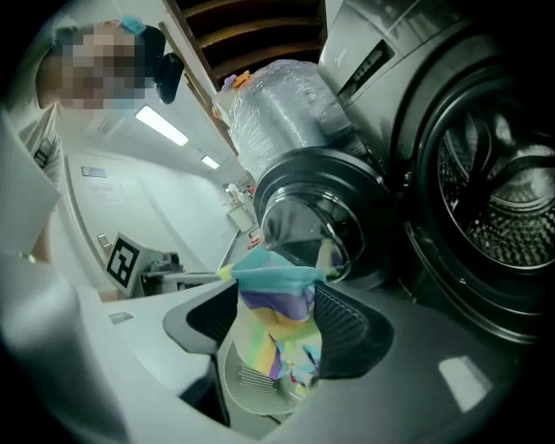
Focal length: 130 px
Looking at this photo, what's the depth of the surface at <294, 229>?
=> about 34.6 cm
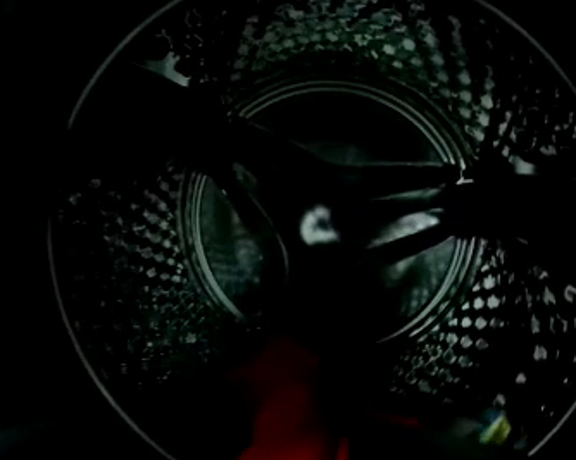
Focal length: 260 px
Looking at this photo, what's the depth of the surface at <200, 328>?
=> about 45.0 cm
